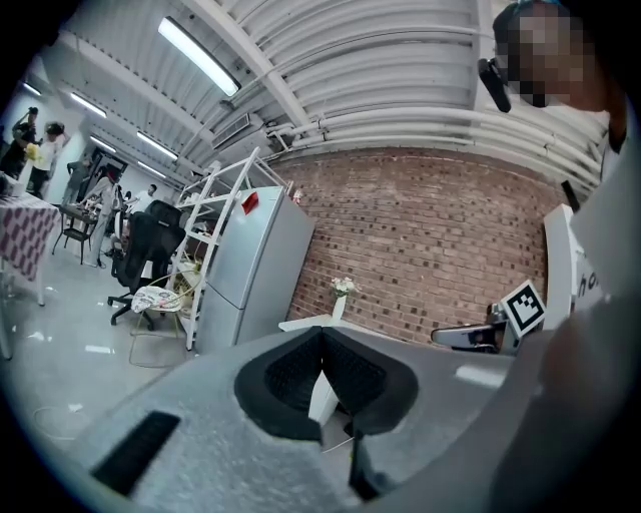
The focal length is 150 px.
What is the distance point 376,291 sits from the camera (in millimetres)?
1107

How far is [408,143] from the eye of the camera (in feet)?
4.20

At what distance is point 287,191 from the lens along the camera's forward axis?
1.72 meters

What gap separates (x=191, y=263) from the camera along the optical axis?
1.57m

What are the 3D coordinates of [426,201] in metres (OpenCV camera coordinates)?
(0.906, -0.435, 1.096)

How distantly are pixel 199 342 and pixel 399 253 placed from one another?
5.921 feet

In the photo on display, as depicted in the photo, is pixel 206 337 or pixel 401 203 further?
pixel 401 203

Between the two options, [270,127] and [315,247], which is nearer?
[315,247]

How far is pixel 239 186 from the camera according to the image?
4.282ft

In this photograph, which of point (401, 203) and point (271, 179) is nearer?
point (401, 203)

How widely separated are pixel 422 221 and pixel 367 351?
132.8 centimetres

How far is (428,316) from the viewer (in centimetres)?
89.5

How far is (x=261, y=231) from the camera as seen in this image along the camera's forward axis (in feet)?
3.00

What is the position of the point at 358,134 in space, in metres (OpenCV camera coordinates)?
(0.404, -1.247, 1.330)

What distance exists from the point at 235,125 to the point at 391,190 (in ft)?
7.50

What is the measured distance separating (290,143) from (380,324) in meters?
2.32

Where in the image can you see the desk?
(308, 324)

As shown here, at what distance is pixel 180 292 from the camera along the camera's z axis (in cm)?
142.8
